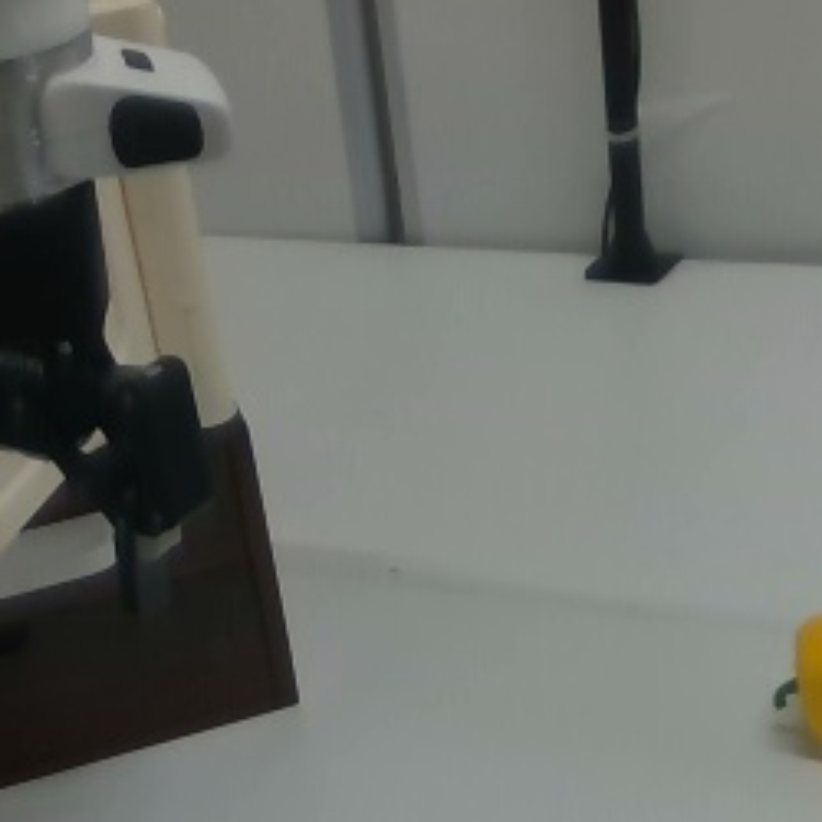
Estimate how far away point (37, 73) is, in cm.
67.0
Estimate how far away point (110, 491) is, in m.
0.753
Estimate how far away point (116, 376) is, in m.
0.732
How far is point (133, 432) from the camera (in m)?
0.731
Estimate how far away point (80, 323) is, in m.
0.728
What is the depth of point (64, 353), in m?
0.734
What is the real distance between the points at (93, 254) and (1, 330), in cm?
4.5
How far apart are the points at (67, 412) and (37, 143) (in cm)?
10.6
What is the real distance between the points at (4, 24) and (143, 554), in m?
0.203
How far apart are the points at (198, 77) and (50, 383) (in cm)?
12.3
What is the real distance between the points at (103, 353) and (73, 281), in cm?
3.3
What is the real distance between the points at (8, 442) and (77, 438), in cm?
3.2
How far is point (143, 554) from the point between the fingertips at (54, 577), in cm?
6.0
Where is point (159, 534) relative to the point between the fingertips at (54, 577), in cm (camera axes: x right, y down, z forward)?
4.7, -1.5, -4.0
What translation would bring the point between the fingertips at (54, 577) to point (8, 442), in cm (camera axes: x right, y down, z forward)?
-1.1, -5.0, -4.1
